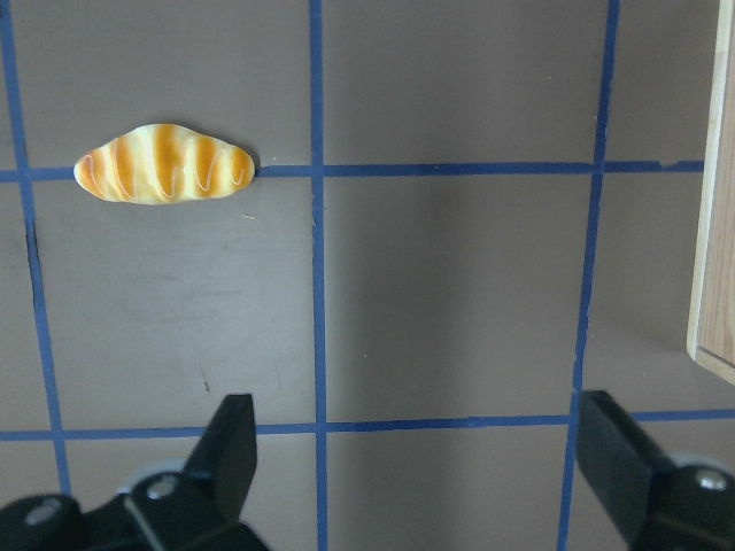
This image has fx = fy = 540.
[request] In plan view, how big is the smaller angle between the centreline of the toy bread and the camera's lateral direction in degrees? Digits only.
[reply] 0
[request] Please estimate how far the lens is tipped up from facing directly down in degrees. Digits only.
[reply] 14
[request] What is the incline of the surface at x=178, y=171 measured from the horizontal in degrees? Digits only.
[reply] 2
